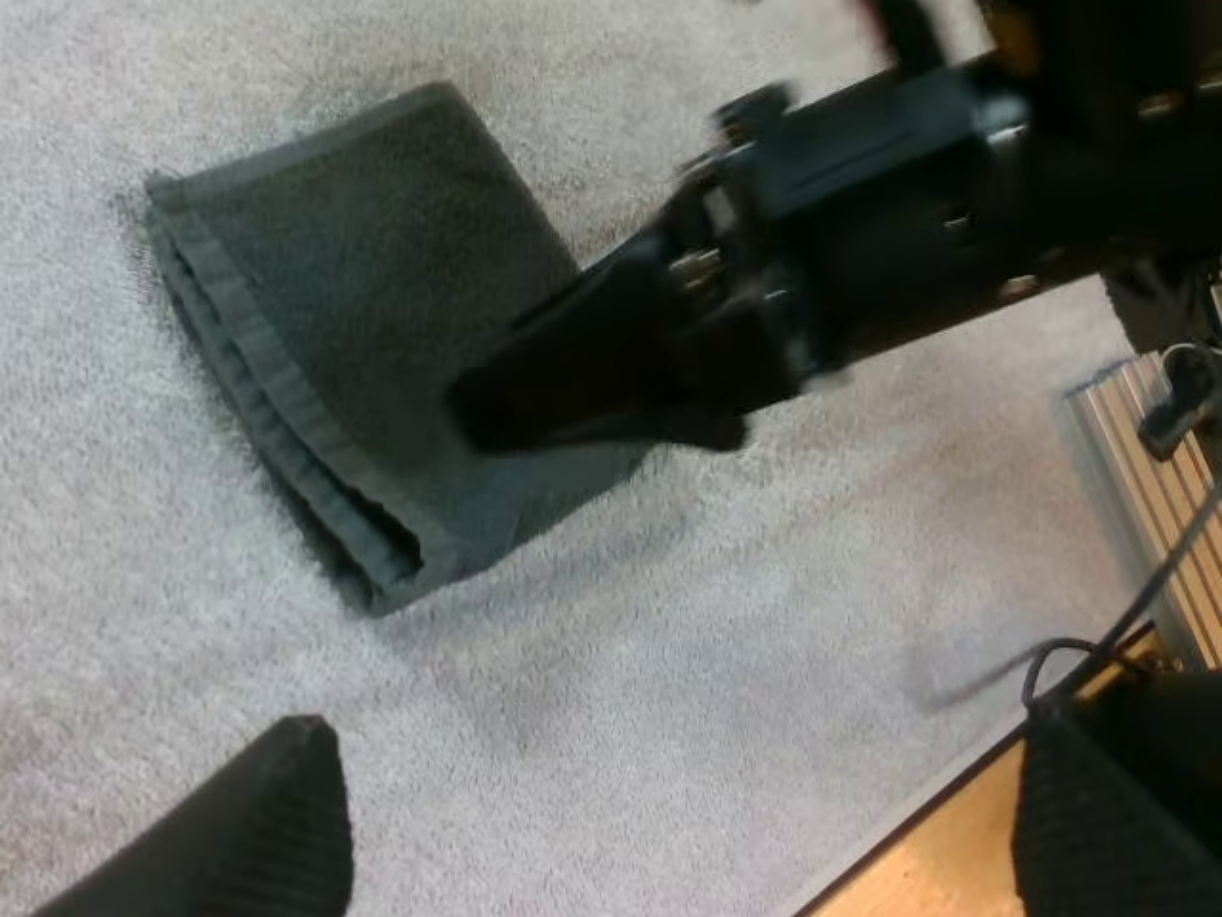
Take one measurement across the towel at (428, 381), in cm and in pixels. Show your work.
Actual size ≈ 15.5 cm
Opposite edges: (293, 141), (520, 542)
Size in the image = √((520 - 293)² + (542 - 141)²) = 461 px
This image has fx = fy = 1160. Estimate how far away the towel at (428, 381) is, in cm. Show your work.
Distance = focal length × actual size / size in the image = 1160 × 15.5 / 461 = 39.0 cm
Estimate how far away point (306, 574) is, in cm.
37.2
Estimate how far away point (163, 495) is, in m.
0.35
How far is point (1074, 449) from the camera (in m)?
0.60
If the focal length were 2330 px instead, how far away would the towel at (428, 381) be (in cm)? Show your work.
Distance = focal length × actual size / size in the image = 2330 × 15.5 / 461 = 78.3 cm
